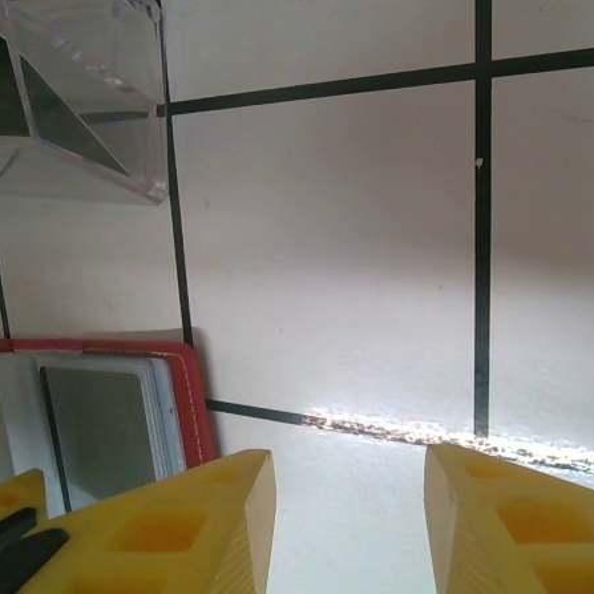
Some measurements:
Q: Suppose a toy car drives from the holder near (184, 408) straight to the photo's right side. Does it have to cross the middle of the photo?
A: yes
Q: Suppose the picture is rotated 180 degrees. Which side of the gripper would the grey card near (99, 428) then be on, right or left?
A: right
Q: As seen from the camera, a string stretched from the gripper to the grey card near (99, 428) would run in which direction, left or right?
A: left
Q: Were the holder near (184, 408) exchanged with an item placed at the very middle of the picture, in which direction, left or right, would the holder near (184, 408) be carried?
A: right
